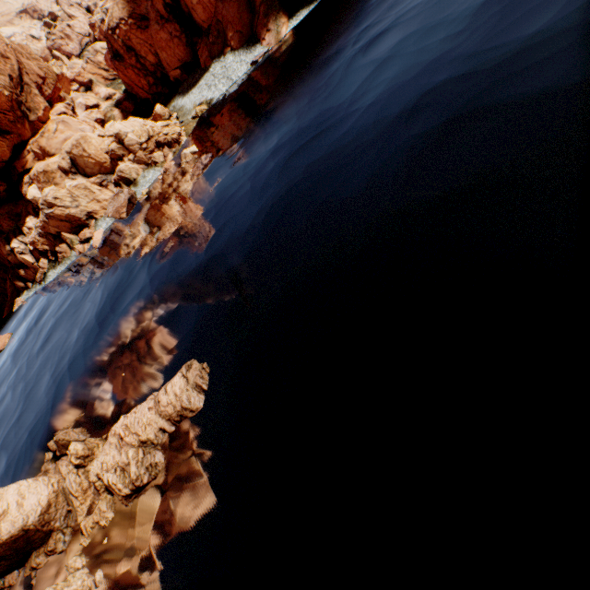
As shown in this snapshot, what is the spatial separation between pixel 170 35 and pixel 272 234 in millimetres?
56605

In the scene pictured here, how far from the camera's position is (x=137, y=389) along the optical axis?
13.9 metres

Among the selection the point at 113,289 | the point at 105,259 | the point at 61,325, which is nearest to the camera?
the point at 113,289

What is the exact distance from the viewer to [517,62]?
10.5 m

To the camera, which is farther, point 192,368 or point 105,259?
point 105,259

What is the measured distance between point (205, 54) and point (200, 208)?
3739 cm

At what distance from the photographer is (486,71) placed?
1123cm

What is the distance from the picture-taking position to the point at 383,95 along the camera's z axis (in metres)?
14.8

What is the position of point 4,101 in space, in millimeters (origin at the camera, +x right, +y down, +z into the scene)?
(-37003, -24571, 37531)

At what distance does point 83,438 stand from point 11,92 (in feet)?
159

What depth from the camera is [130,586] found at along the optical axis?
871cm

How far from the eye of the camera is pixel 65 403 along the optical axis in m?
17.9

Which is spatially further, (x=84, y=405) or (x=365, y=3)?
(x=365, y=3)

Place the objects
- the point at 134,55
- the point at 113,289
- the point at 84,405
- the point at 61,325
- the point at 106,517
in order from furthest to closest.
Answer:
the point at 134,55, the point at 61,325, the point at 113,289, the point at 84,405, the point at 106,517

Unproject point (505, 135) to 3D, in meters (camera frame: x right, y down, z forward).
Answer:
(6.59, -5.00, 9.23)

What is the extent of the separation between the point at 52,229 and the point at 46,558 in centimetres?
4041

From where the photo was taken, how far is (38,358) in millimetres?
25984

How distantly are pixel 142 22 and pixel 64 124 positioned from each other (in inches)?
1041

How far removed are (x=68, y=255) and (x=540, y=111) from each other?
49.6 m

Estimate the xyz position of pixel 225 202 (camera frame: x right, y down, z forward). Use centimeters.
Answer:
(-462, -615, 1958)

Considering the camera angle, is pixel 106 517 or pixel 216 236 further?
pixel 216 236

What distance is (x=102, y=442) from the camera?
1302cm

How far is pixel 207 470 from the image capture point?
924 cm
